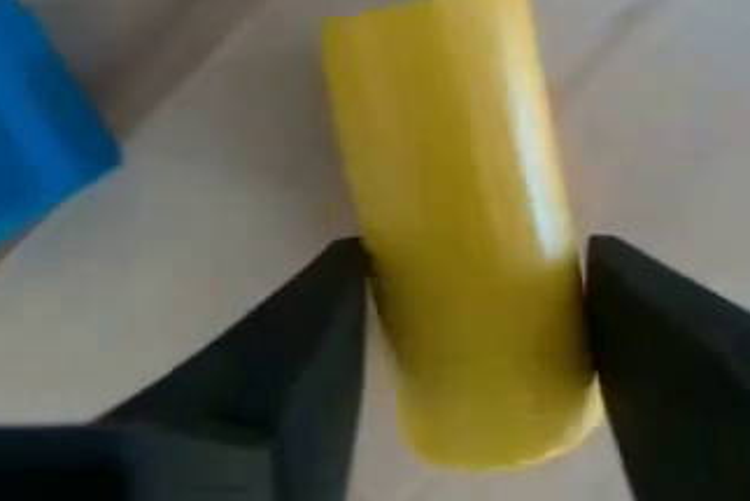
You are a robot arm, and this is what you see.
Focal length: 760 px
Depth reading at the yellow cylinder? About 9.6 cm from the camera.
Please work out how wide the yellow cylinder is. 2.7 cm wide.
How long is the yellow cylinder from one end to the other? About 6.1 cm, I think.
